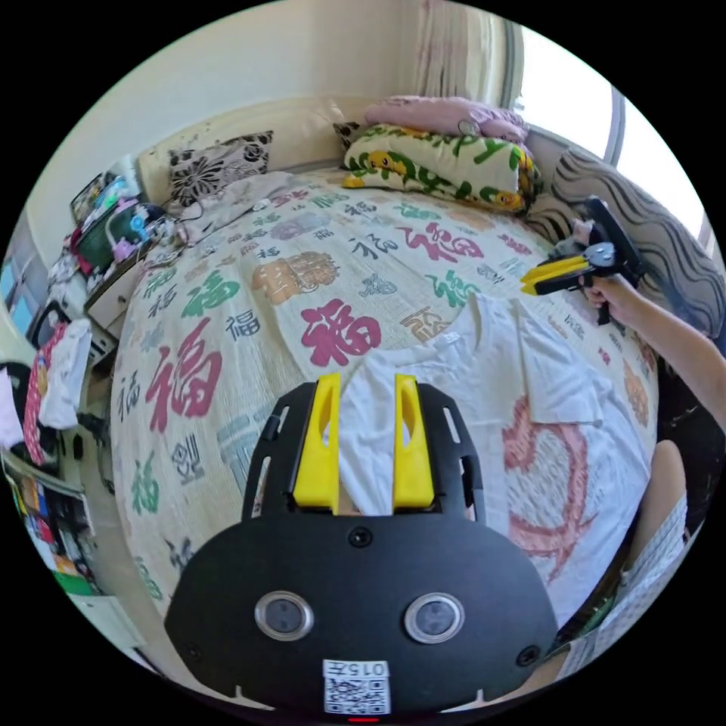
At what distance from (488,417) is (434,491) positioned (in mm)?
261

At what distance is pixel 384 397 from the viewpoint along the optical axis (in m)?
0.284

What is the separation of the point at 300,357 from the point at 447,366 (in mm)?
224

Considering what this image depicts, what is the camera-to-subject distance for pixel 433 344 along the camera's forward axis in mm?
328

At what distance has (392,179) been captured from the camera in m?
0.726

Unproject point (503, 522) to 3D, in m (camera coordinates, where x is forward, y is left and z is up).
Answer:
(0.200, -0.181, -0.201)

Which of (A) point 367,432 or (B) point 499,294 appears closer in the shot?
(A) point 367,432

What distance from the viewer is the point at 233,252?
1.693 feet

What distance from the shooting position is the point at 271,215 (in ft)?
2.118

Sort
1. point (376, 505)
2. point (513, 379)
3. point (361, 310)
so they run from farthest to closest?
point (361, 310) > point (513, 379) > point (376, 505)

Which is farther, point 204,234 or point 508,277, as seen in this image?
point 204,234

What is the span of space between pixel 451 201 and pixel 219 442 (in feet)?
3.787

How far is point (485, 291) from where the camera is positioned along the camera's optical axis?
397 millimetres

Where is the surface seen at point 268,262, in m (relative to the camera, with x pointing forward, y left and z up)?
(0.457, 0.242, 0.267)

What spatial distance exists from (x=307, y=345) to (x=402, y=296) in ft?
0.658

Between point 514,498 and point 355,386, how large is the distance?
27.5 cm

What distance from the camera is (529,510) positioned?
7.98 inches

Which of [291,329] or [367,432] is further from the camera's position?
[291,329]

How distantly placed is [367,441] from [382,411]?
0.145 ft

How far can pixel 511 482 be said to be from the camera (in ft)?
0.739

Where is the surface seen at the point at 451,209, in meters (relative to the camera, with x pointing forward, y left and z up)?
(0.666, -0.342, 0.637)

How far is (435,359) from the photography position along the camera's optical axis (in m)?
0.315

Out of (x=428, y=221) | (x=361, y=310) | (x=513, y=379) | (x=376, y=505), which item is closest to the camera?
(x=376, y=505)
